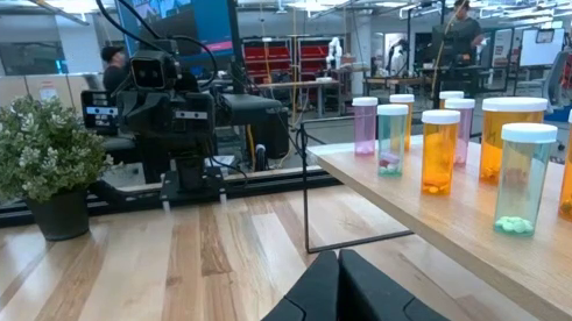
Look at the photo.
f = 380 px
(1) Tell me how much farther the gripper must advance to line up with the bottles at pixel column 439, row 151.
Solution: 18.1 cm or so.
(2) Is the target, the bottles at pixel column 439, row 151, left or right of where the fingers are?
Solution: That's right.
